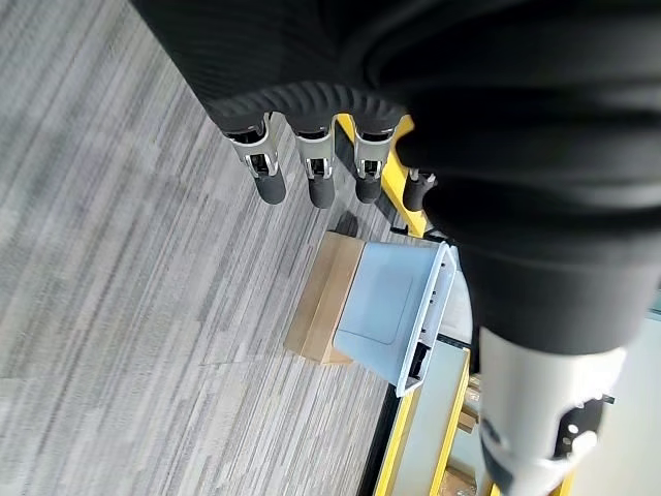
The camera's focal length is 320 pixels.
1. depth of the point at [163, 334] relative to the point at [37, 292], how much more
18.5 centimetres
2. Q: distance between the point at [274, 422] and the point at [163, 334]?
58.7 centimetres
3. How far does the point at [274, 422] lie from the point of view of this shot?
109.6 centimetres
4. At what distance from the camera does the point at [549, 390] appear?
6.1 centimetres
5. Which is the closer of the two, the point at [445, 151] or the point at [329, 380]?
the point at [445, 151]
6. From the camera's point of view, is the point at [596, 404] more than 4 centimetres away? (Y/N)
Y
